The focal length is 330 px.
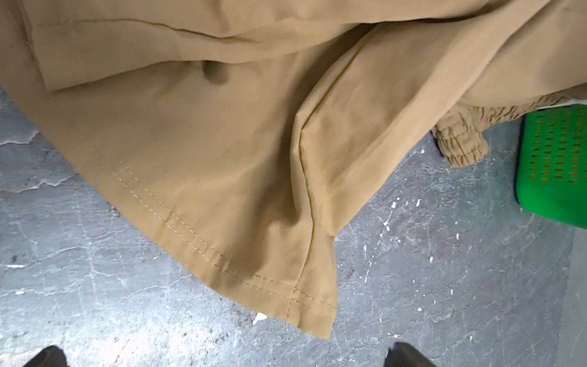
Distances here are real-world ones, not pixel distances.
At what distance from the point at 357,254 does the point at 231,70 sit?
17.8 centimetres

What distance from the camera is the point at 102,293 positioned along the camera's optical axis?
15.6cm

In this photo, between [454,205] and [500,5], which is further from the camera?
[454,205]

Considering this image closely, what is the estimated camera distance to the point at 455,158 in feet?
1.164

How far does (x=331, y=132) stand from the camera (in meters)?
0.216

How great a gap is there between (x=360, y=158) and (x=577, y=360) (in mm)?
673

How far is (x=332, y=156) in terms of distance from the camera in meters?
0.217

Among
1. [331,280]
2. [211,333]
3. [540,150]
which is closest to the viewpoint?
[211,333]

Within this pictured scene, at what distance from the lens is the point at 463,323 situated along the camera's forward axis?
0.419 metres

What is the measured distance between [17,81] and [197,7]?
0.293ft

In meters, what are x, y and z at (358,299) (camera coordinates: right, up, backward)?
(0.051, -0.092, -0.294)

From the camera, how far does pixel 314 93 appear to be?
0.211 meters

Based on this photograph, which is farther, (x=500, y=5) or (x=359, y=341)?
(x=359, y=341)

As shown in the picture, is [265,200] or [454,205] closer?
[265,200]

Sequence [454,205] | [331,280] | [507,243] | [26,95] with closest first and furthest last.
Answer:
1. [26,95]
2. [331,280]
3. [454,205]
4. [507,243]

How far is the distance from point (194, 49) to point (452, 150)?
10.73 inches

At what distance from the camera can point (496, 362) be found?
0.484 m

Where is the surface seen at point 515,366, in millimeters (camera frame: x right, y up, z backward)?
(298, -238, -527)

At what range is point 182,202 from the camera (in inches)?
6.91

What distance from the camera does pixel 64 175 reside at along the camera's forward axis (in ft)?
0.461

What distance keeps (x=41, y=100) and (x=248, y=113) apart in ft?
0.358

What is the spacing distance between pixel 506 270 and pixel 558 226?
0.577 feet

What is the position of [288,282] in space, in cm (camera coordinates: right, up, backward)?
(-0.5, -5.8, -21.0)
